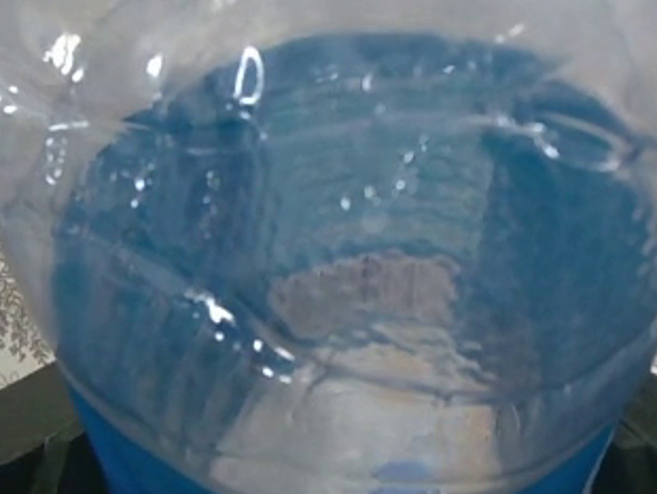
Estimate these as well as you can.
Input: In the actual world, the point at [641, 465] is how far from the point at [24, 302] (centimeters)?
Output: 25.9 cm
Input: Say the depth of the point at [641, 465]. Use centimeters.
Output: 7.3 cm
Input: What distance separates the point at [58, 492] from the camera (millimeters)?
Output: 76 mm
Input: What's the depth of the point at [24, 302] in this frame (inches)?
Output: 11.6 in
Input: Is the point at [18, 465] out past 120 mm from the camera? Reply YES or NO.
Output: NO
